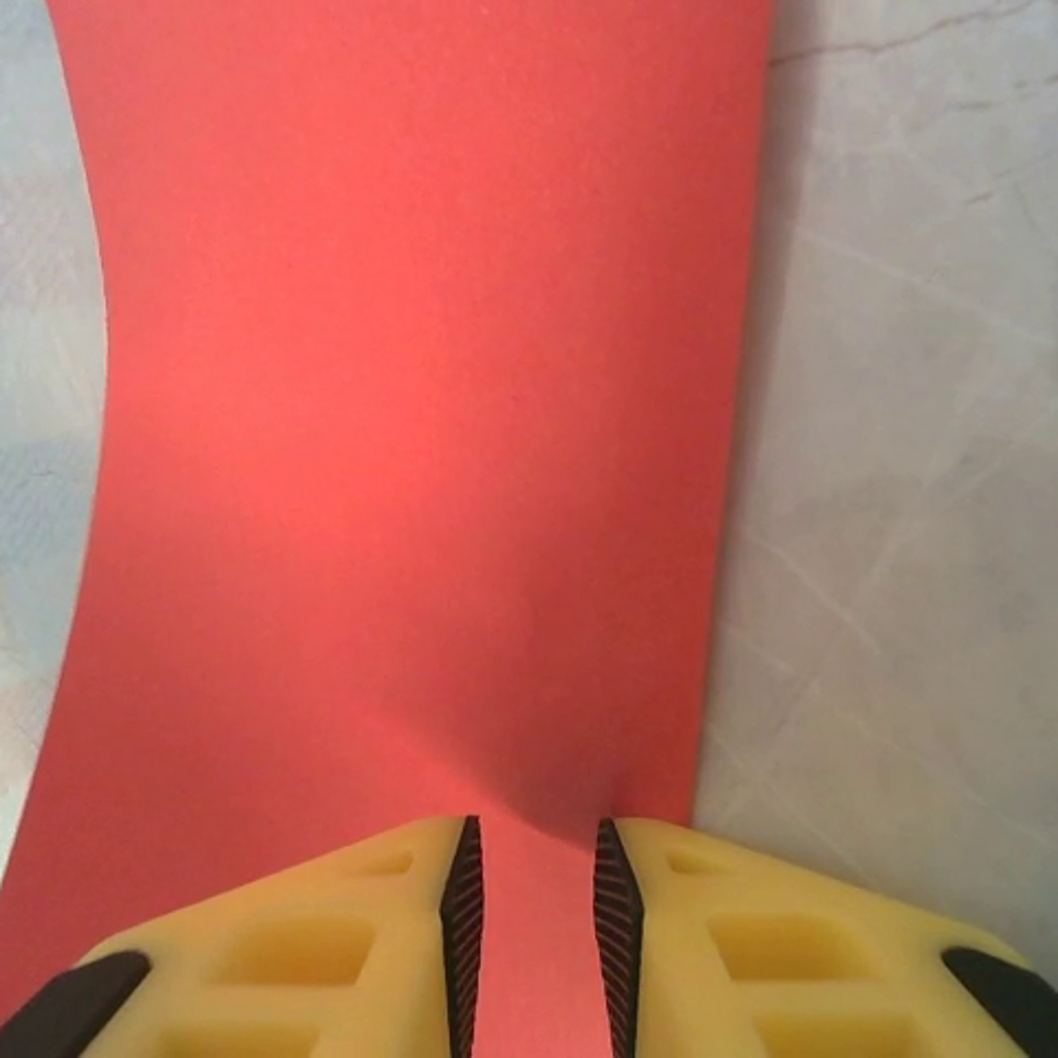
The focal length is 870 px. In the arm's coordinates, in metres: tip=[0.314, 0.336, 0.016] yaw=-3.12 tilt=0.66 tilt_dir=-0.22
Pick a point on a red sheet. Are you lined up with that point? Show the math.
Red sheet: at (428, 241)
Where the gripper would land if lowered straight down: (561, 840)
Error right in the image ≈ -0.015 m
Error up in the image ≈ 0.063 m
Image right, in the arm's axes = (cos(yaw), sin(yaw)) = (cos(-3.12), sin(-3.12)) = (-1.000, -0.022)
Image up, in the arm's axes = (-sin(yaw), cos(yaw)) = (0.022, -1.000)
Move = error right · image right + error up · image up = -0.015 · (-1.000, -0.022) + 0.063 · (0.022, -1.000) = (0.016, -0.063) m
Target = tip + move = (0.314, 0.336) + (0.016, -0.063) = (0.330, 0.273) m
Distance to move = √(0.016² + (-0.063)²) = 0.065 m
Lined up (within 0.02 m)? 0.065 ≥ 0.02, so no
